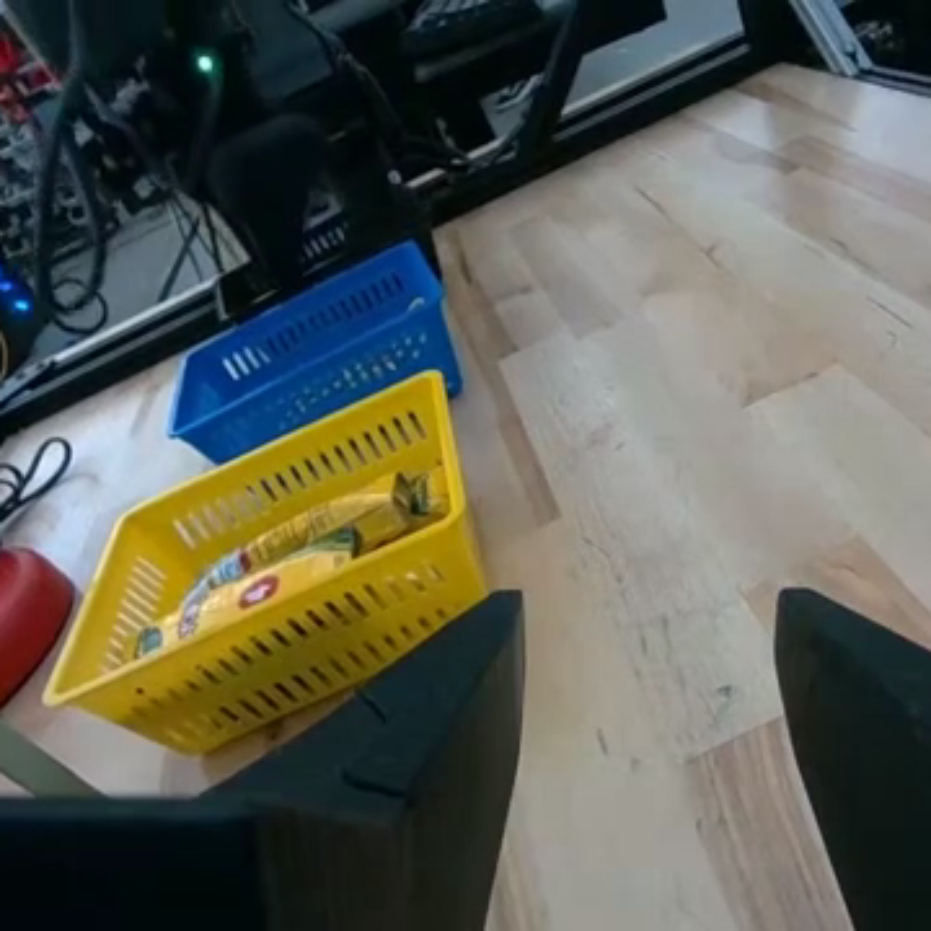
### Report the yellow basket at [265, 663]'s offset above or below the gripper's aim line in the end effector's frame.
down 104 millimetres

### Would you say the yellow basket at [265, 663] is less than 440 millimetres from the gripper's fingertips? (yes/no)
yes

